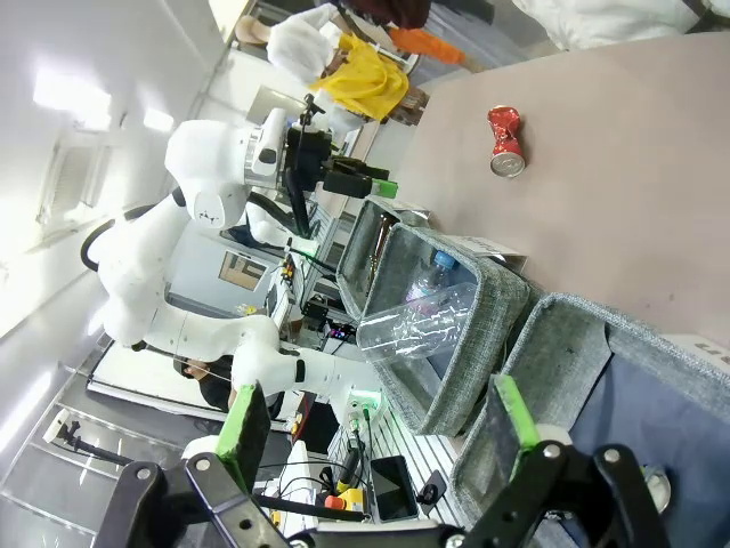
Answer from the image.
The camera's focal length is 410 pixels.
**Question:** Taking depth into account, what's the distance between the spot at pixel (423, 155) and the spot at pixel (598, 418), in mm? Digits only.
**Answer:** 785

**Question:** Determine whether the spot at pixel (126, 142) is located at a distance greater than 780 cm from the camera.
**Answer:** No.

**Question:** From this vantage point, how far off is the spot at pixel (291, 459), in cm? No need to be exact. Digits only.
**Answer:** 131

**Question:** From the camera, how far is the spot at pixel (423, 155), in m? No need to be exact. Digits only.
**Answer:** 0.98

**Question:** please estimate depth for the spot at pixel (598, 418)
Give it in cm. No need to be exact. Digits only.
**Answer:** 32

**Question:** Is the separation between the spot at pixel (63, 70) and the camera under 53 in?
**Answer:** No.

